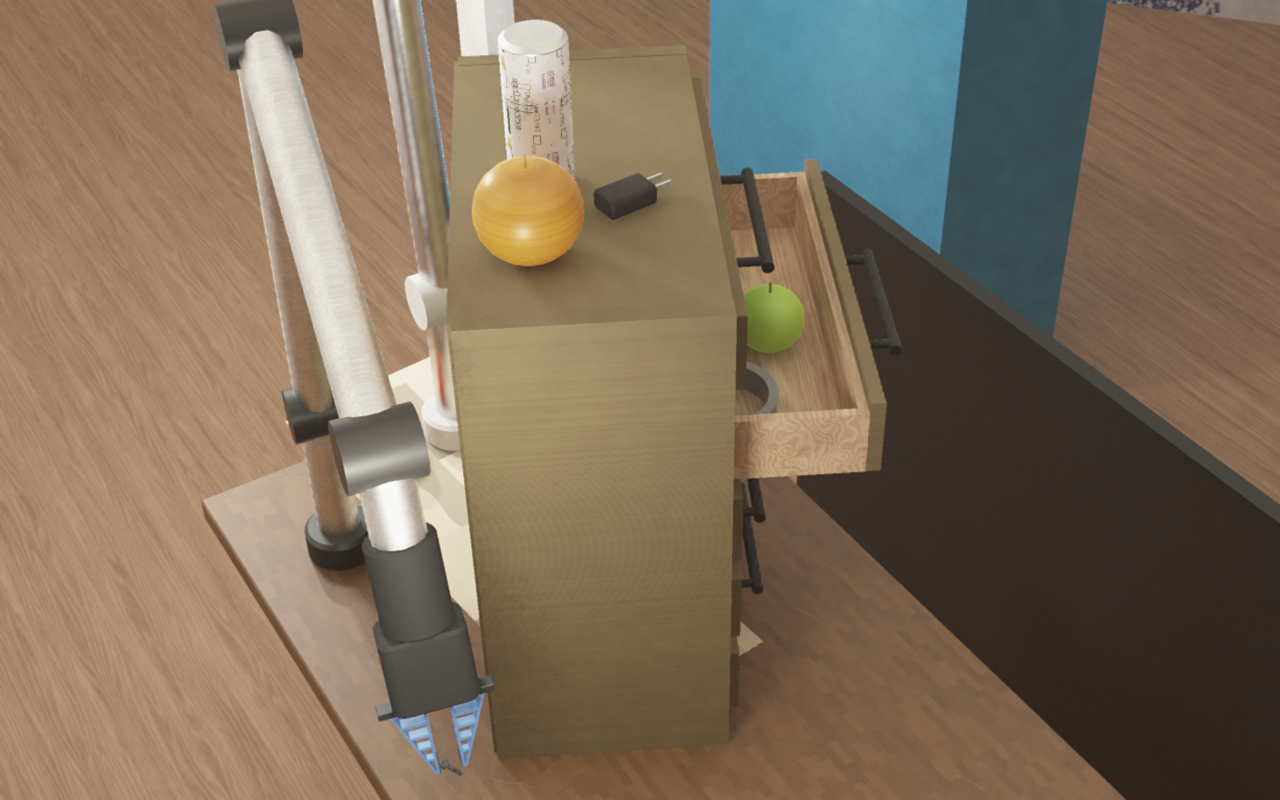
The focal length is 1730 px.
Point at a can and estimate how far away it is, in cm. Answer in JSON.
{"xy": [537, 92], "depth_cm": 131.6}
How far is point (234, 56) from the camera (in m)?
1.331
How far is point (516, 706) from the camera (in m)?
1.504
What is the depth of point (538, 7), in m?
4.173
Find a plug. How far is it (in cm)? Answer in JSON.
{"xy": [628, 194], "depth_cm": 135.1}
